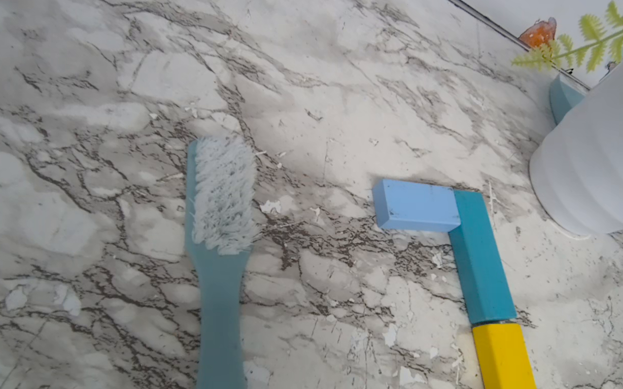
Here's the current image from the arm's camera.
The actual distance between the teal bar near (480, 259) and the pale-teal brush near (219, 306) is close to 174 millimetres.
The teal bar near (480, 259) lies at roughly 227 millimetres from the camera.
Comparing the light-blue bar near (414, 204) with point (143, 321), the object at greater depth is the light-blue bar near (414, 204).
The pale-teal brush near (219, 306) sits 169 millimetres from the camera.
Of point (122, 149) and point (413, 247), the lower depth value goes to point (122, 149).
